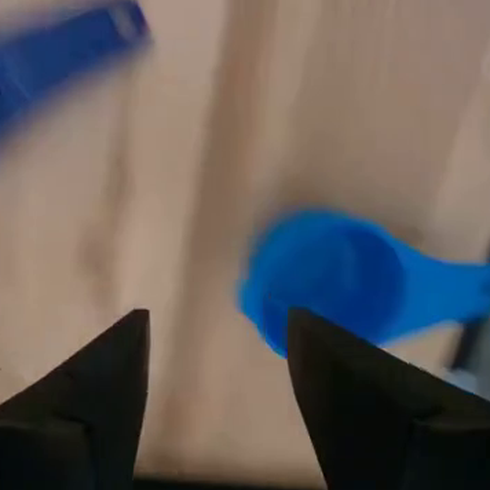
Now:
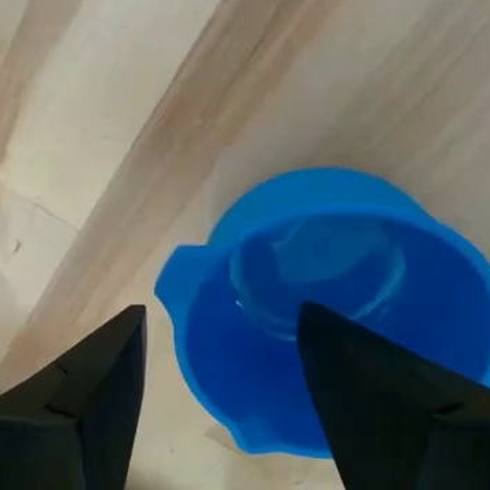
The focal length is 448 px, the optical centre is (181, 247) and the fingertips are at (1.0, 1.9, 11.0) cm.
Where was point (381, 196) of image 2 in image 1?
[324, 221]
